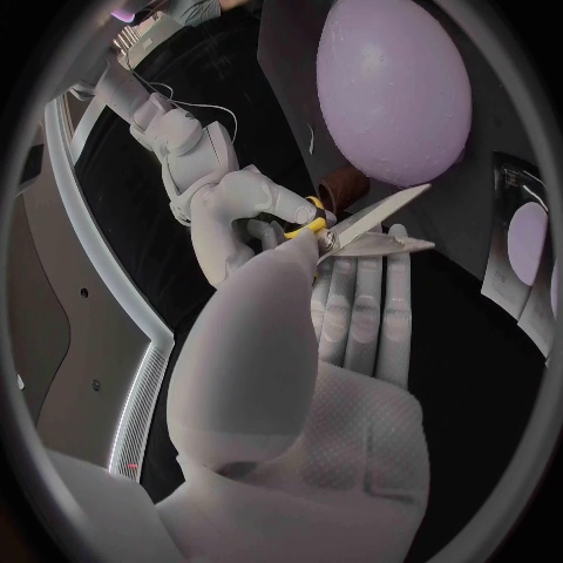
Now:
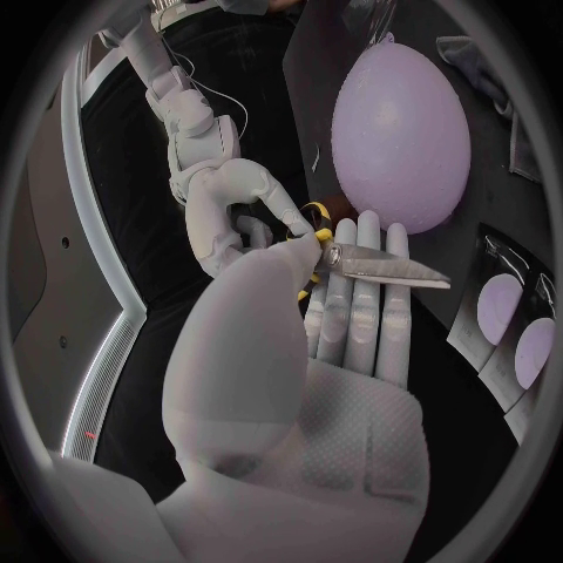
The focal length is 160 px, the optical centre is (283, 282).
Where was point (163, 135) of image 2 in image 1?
[156, 162]
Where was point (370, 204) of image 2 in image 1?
[377, 158]
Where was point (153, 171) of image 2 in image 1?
[156, 203]
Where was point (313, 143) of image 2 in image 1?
[306, 126]
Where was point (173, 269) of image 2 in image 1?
[192, 290]
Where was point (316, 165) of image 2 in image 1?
[312, 146]
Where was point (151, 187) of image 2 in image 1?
[157, 218]
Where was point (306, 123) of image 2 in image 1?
[294, 108]
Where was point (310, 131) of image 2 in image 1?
[300, 115]
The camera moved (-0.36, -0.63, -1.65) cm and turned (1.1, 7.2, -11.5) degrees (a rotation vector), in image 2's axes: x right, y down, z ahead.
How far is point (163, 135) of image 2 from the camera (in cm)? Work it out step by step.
Same point in image 1: (156, 162)
Lens distortion: too large to triangulate
Depth ≈ 80.5 cm
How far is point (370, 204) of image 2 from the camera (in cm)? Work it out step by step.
Same point in image 1: (377, 158)
Lens distortion: too large to triangulate
Depth ≈ 14.2 cm
